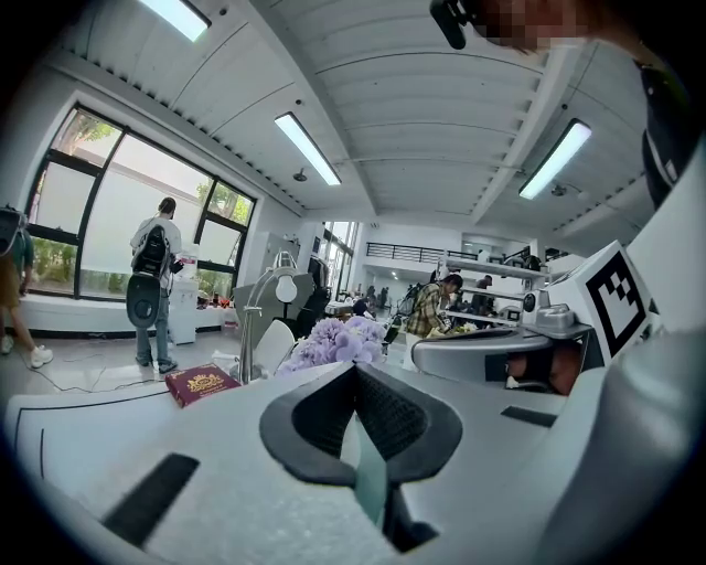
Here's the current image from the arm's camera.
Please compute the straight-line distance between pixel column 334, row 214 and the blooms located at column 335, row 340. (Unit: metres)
Around 3.81 meters.
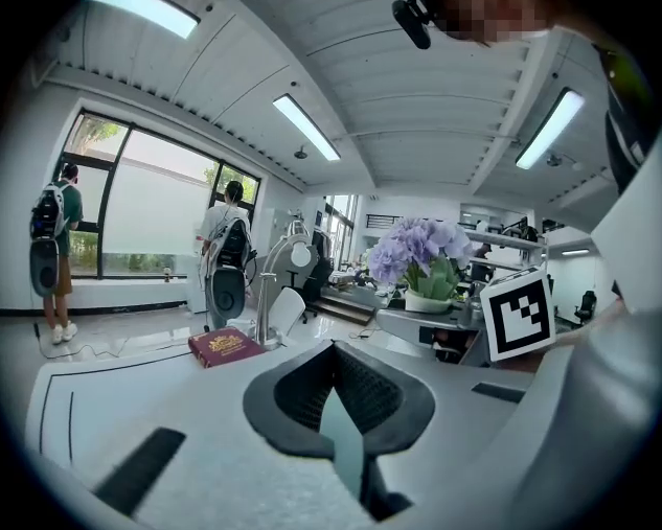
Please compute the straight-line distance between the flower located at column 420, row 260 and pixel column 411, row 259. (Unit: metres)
Around 0.01 meters.
